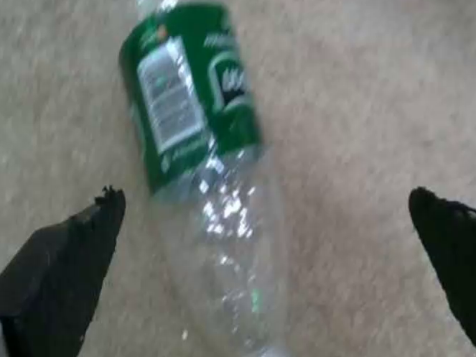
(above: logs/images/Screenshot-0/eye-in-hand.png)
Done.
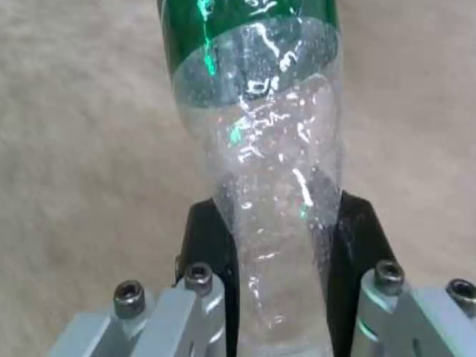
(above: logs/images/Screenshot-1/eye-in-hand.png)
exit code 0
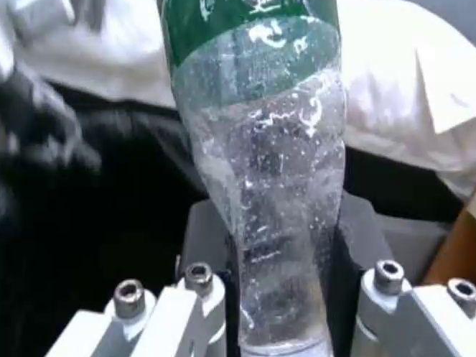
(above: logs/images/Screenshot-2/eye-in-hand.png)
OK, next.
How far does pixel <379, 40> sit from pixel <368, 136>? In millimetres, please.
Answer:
176 millimeters.
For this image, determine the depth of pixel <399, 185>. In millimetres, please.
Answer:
1011 millimeters.
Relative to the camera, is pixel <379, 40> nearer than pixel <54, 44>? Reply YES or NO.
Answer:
NO.
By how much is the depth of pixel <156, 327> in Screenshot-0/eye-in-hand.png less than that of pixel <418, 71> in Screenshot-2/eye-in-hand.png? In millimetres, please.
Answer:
684 millimeters.
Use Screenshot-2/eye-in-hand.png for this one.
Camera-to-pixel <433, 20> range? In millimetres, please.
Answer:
917 millimeters.
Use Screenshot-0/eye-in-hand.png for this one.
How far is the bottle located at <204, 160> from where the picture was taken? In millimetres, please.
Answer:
158 millimeters.
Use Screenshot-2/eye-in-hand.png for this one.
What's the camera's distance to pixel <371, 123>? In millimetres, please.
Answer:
876 millimeters.
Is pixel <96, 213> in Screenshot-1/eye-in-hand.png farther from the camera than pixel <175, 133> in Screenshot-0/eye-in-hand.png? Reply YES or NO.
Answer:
YES.
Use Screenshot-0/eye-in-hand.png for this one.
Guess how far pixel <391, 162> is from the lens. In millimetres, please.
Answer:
249 millimeters.
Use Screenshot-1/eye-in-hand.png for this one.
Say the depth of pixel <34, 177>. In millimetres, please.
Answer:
240 millimeters.
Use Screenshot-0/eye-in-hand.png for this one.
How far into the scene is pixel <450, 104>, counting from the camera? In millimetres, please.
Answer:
275 millimeters.
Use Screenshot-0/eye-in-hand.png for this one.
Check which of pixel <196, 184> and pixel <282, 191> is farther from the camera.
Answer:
Pixel <282, 191>.
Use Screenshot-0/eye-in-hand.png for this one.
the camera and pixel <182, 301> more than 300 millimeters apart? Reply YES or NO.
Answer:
NO.
